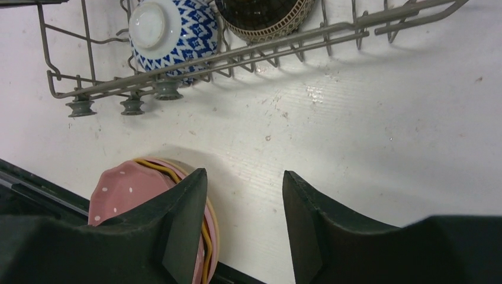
Before grasping the blue-white patterned bowl seen at x=173, y=25, does the gripper need to go left?
Answer: yes
how far forward along the approach axis is the blue-white patterned bowl seen at x=173, y=25 relative to the finger tips
I need it in centimetres.
Answer: approximately 19.2cm
